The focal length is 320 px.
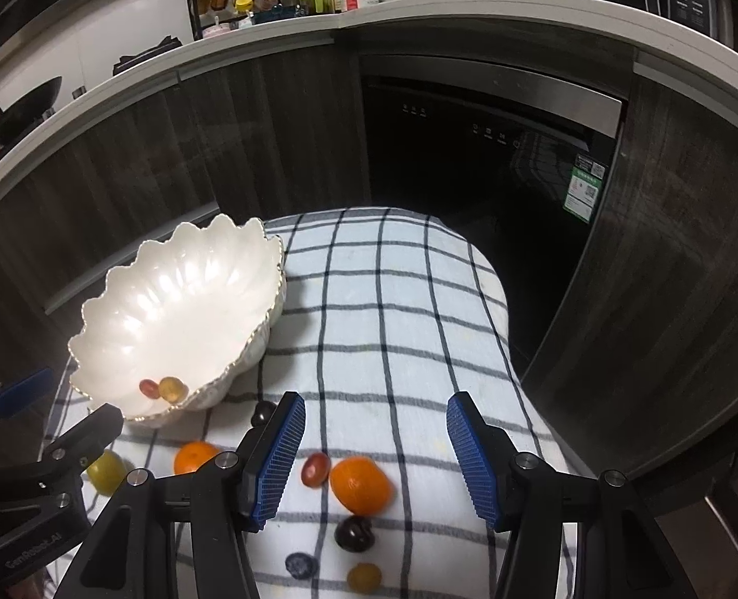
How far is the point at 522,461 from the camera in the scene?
7.0 centimetres

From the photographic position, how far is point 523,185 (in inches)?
16.60

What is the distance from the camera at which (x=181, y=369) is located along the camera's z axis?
0.962ft

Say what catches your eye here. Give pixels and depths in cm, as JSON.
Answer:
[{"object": "dark plum", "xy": [354, 532], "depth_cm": 16.9}, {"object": "red grape", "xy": [315, 469], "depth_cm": 21.0}, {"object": "blueberry", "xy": [301, 565], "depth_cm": 15.8}, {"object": "small yellow fruit", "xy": [365, 578], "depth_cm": 14.7}]

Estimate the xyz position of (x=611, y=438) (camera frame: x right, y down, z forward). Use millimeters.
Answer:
(432, 242, 409)

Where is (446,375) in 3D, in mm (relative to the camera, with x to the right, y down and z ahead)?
(67, 66, 267)

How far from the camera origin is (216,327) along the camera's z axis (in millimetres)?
332

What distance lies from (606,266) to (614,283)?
0.03 m

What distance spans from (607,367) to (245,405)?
0.50 m

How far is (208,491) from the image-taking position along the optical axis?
5.9 cm

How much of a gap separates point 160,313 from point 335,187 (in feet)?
2.02

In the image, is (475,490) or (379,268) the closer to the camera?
(475,490)

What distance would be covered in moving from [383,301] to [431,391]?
11.5cm

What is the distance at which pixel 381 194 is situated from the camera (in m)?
0.82

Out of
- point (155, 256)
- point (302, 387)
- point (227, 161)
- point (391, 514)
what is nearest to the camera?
point (391, 514)

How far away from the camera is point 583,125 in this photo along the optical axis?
28.1cm

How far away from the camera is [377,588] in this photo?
0.15 meters

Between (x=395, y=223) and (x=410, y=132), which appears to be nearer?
(x=395, y=223)
